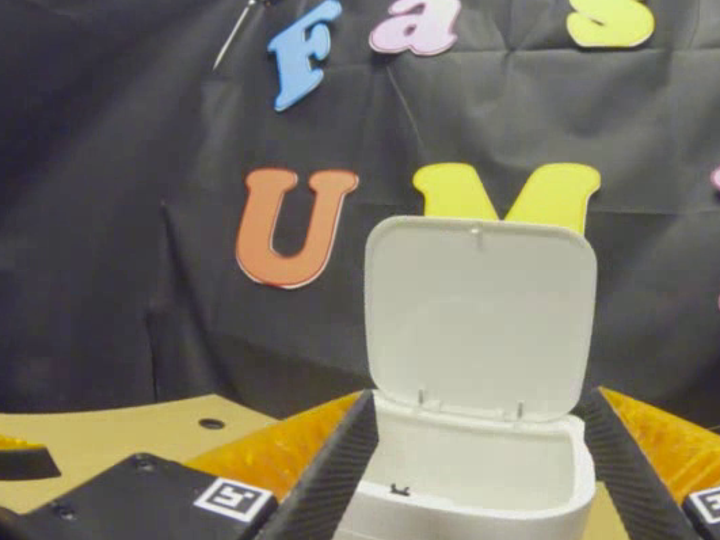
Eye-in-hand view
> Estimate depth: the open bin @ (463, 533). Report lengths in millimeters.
approx. 198 millimeters
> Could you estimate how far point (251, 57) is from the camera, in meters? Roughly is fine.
approx. 1.18 meters
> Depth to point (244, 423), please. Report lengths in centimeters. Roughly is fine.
approx. 91 centimeters
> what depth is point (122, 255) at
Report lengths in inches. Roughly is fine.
approx. 43 inches
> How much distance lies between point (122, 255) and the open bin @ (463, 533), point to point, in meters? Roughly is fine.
approx. 1.15 meters
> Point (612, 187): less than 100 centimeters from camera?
yes
